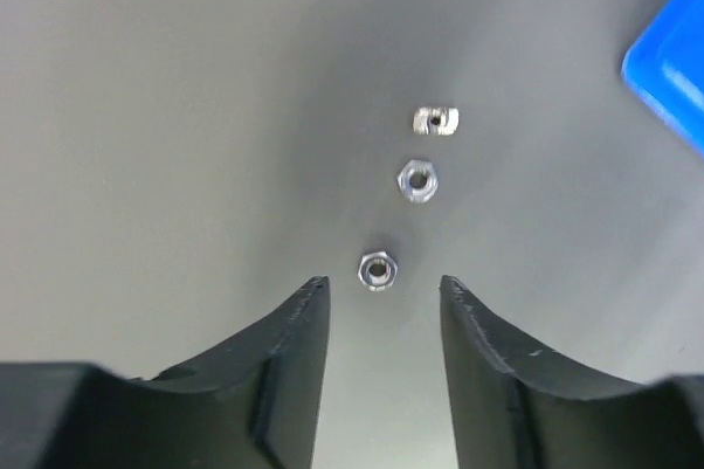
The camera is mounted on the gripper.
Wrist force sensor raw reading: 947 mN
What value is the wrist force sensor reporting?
The wrist force sensor is reporting 947 mN.
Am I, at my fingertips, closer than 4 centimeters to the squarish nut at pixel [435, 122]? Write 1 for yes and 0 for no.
0
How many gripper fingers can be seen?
Two
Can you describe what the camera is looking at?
Some small metal pieces of hardware lie on a plain grey surface, seen from above. Dark gripper fingers reach in from the bottom of the view, and part of a blue object shows in the upper right corner.
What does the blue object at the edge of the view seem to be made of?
Shiny plastic
